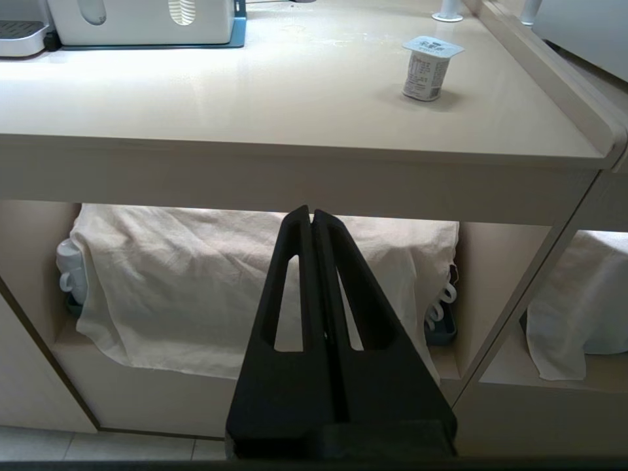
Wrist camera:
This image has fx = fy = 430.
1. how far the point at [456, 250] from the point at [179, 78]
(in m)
I'd say 0.609 m.
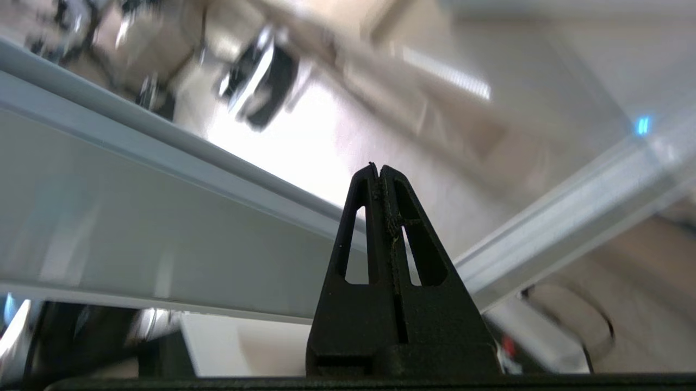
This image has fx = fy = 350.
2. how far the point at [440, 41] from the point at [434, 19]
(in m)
I'd say 0.043 m.
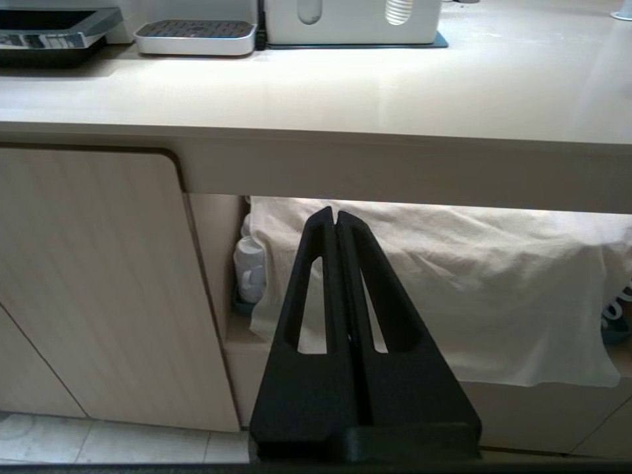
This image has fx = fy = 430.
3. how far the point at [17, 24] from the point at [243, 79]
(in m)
I'd say 0.374 m.
